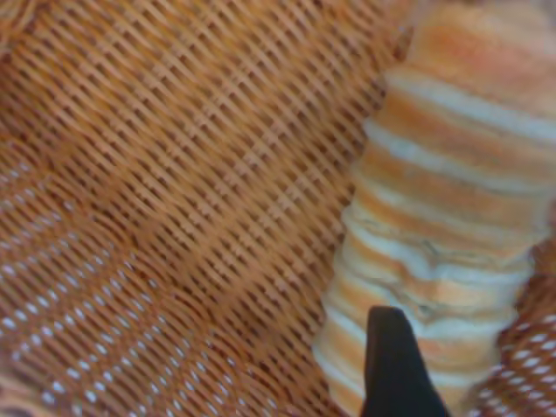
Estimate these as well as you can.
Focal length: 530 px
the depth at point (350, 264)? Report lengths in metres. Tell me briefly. Point (350, 264) is at a depth of 0.173 m.
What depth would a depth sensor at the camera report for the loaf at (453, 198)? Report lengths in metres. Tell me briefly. The camera is separated from the loaf at (453, 198) by 0.153 m.
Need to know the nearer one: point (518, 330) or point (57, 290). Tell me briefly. Between point (518, 330) and point (57, 290), the one closer to the camera is point (57, 290).
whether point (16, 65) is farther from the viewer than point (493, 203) Yes
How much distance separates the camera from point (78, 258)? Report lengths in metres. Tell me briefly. In this image, the depth of point (78, 258) is roughly 0.201 m.
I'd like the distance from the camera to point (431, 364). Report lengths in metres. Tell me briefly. Point (431, 364) has a depth from the camera of 0.165 m.
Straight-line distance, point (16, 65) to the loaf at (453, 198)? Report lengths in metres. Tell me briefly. The 3D distance between point (16, 65) and the loaf at (453, 198) comes to 0.177 m.
